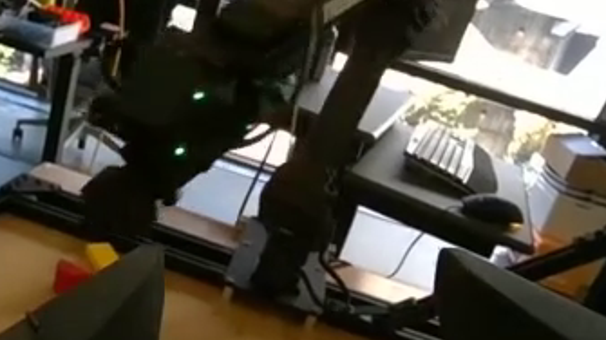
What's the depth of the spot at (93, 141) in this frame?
about 10.0 ft

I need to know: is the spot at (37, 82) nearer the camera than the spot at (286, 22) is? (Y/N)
N

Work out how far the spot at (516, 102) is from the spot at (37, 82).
about 9.6 ft

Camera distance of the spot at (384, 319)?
about 2.5 ft

